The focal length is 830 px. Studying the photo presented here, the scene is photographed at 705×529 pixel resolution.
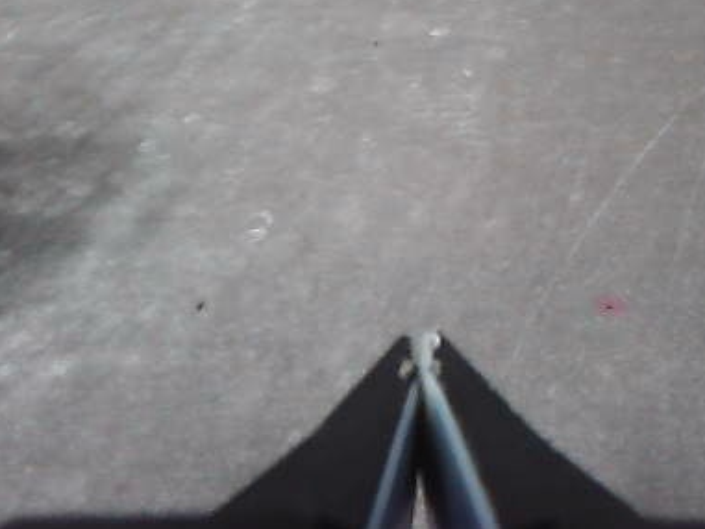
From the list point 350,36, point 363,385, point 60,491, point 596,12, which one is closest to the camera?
point 363,385

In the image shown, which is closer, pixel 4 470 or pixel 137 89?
pixel 4 470

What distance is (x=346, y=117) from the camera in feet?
1.442

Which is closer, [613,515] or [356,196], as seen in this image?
[613,515]

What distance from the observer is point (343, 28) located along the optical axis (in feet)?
1.750

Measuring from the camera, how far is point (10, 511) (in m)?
0.280

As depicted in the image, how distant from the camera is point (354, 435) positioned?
0.096 metres

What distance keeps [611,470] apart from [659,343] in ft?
0.177

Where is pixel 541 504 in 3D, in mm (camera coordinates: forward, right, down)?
(82, 18, 23)

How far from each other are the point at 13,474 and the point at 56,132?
0.251 meters

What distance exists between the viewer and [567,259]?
31.7 centimetres

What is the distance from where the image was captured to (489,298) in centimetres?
30.9

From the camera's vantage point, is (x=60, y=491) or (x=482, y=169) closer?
(x=60, y=491)

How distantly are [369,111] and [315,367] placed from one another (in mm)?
182

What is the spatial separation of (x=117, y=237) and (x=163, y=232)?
0.022 meters

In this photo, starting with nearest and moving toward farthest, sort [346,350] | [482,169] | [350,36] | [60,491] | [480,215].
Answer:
[60,491], [346,350], [480,215], [482,169], [350,36]

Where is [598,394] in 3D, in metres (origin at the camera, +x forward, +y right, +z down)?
(0.265, 0.078, 0.042)

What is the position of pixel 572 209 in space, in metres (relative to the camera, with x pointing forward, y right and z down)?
(0.340, 0.092, -0.022)

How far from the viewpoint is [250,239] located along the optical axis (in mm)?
369

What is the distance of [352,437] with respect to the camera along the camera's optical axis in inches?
3.76

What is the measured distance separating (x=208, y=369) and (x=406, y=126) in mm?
171

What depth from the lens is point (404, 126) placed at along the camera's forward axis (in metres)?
0.419

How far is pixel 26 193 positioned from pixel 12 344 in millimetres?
120
